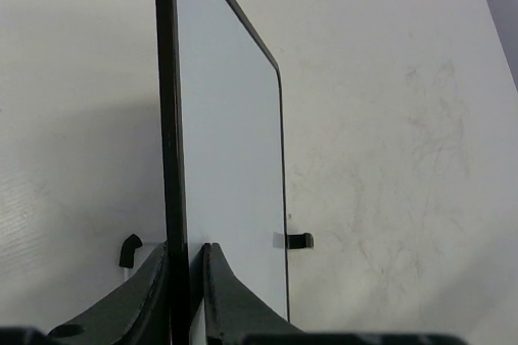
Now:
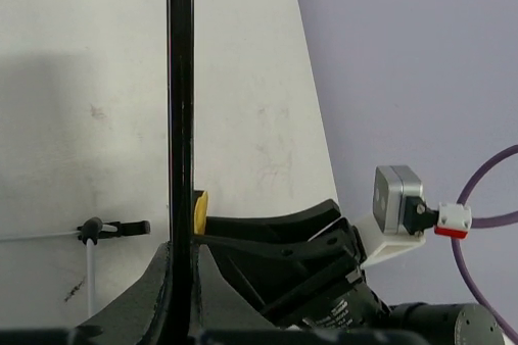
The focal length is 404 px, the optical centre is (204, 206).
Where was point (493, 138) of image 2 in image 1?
out of view
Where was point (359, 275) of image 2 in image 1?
moved
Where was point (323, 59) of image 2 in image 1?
out of view
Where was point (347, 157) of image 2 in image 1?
out of view
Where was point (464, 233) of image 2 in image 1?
out of view
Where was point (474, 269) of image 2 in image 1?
out of view
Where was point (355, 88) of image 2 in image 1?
out of view
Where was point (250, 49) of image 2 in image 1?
out of view
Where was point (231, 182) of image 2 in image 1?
[375, 172]
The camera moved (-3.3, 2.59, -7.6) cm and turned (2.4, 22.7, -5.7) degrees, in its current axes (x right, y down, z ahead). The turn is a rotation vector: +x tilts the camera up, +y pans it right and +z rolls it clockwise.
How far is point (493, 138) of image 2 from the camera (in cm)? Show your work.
In image 1: out of view, so can't triangulate
Depth by eye ≈ 75.4 cm
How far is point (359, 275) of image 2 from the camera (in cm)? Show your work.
In image 1: it moved, so can't triangulate
Depth by eye ≈ 27.4 cm
